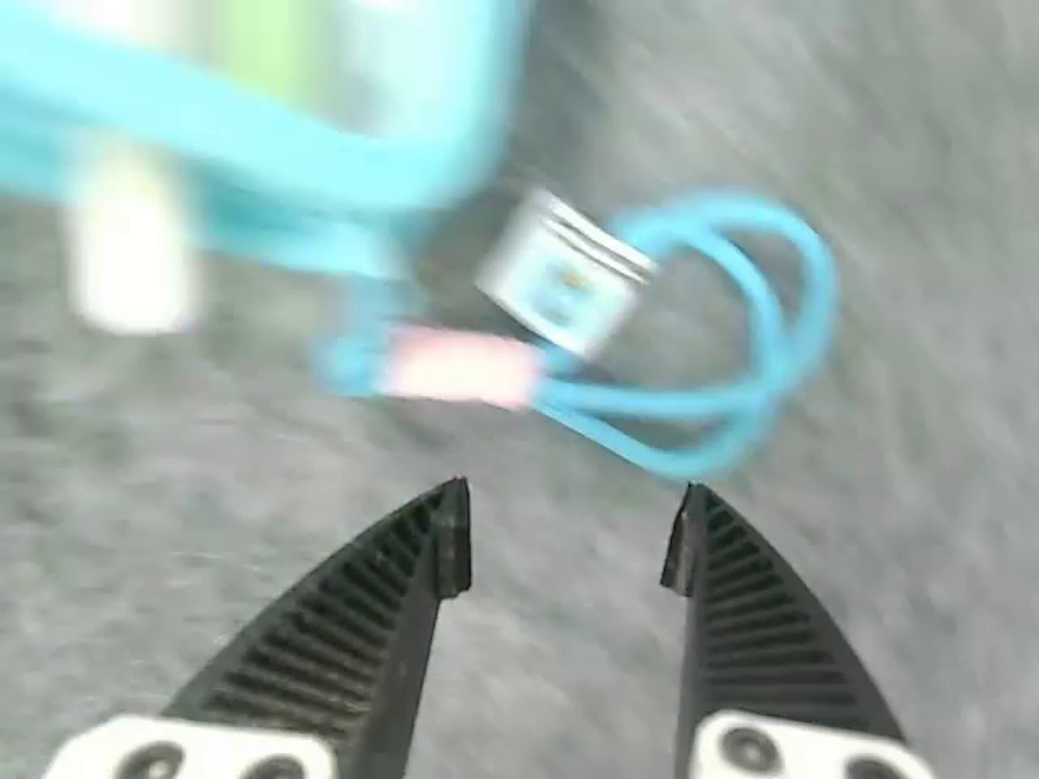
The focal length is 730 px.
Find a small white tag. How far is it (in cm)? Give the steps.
Position in the image: (560, 275)
Edges: (505, 238), (626, 317)
Apparent span = √((626 - 505)² + (317 - 238)²) = 145 px
Actual span ≈ 3.6 cm
Distance = focal length · actual span / apparent span = 730 · 3.6 / 145 = 18.1 cm
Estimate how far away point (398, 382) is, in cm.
17.3
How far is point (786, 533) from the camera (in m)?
0.20
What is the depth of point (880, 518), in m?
0.20
